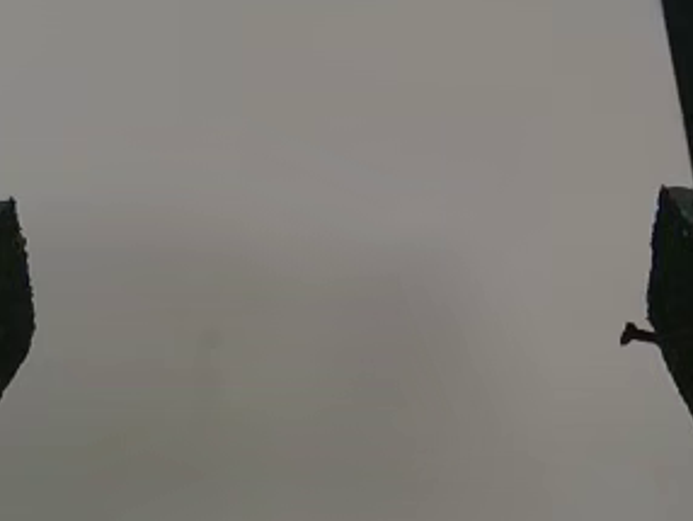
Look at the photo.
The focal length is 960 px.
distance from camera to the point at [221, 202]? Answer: around 34.4 centimeters
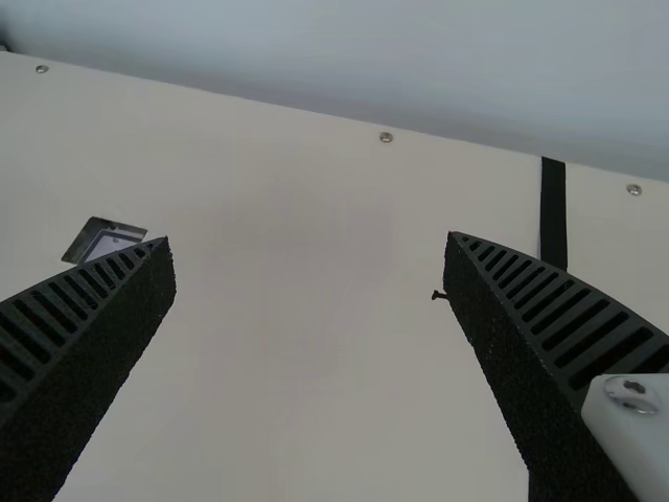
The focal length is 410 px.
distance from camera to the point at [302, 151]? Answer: around 44.0 centimeters
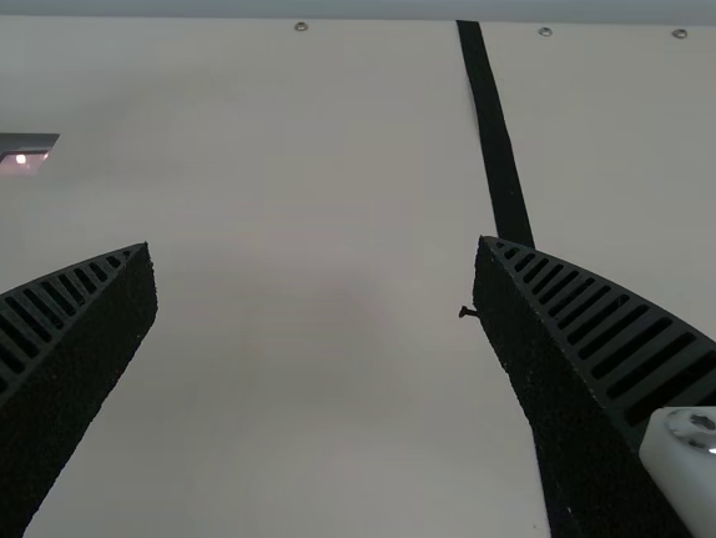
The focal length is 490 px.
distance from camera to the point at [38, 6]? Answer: around 55.5 centimeters
